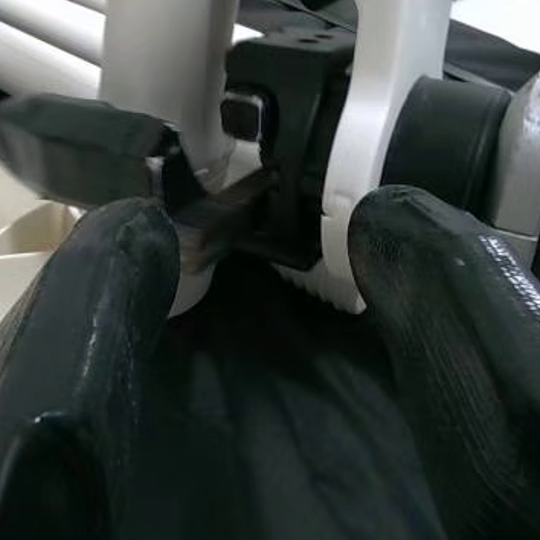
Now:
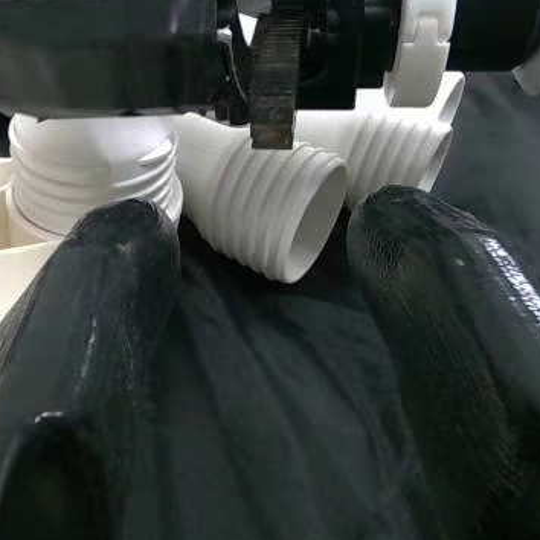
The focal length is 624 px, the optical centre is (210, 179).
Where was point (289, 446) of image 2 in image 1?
[339, 456]
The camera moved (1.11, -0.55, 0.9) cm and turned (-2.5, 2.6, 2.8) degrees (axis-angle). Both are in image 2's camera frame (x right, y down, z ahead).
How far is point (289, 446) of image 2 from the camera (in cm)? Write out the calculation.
In image 1: (339, 456)
Lens distortion: small
With the camera's turn undone = (339, 456) rotated by (2.5, -2.6, -2.8) degrees = (320, 416)
Disparity in x = 320 - 289 = 31 px
Pixels from centre = 320 - 210 = 110 px
Depth = (focal length * move right - pixels from centre * move ahead) / disparity = (624 * 1.11 - 110 * 0.9) / 31 = (692.64 - 99) / 31 = 593.64 / 31 = 19.1 cm
